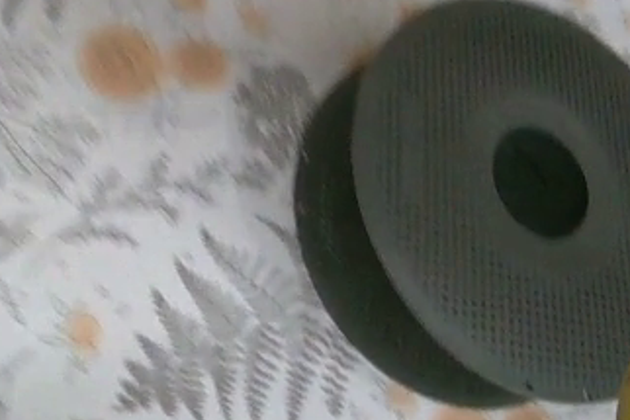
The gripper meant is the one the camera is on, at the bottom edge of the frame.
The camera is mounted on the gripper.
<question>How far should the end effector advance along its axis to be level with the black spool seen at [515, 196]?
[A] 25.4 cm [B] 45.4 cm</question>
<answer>[A]</answer>
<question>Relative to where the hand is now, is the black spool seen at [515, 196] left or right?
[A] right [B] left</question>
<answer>[A]</answer>
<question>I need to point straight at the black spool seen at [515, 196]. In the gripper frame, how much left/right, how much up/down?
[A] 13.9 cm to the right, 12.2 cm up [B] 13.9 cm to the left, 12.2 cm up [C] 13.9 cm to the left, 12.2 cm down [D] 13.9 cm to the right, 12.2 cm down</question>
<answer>[D]</answer>
